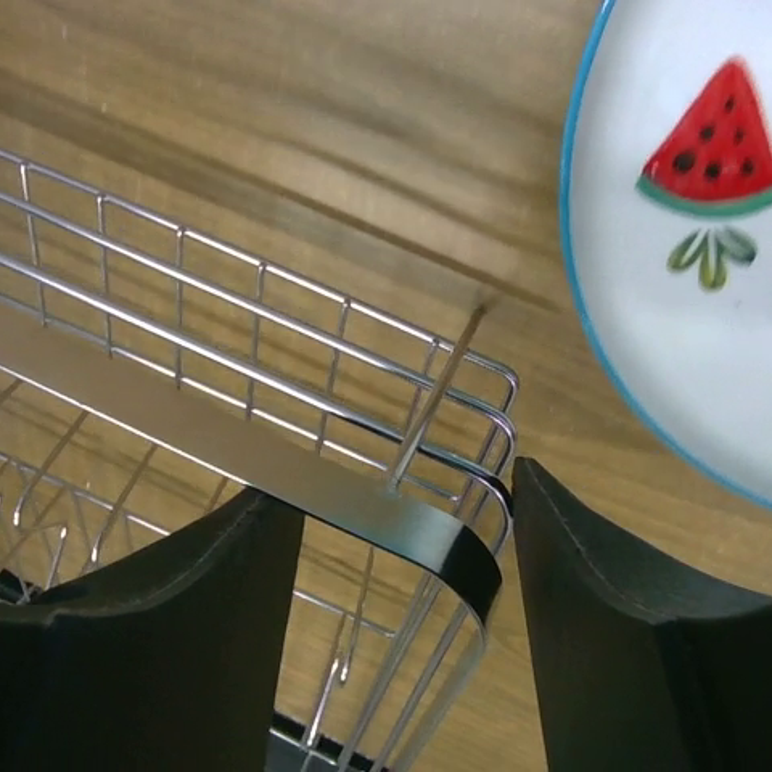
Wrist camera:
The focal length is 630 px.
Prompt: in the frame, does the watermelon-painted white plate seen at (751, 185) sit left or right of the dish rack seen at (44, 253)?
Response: right

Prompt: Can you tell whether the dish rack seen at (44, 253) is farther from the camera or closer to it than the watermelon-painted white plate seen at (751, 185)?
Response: farther

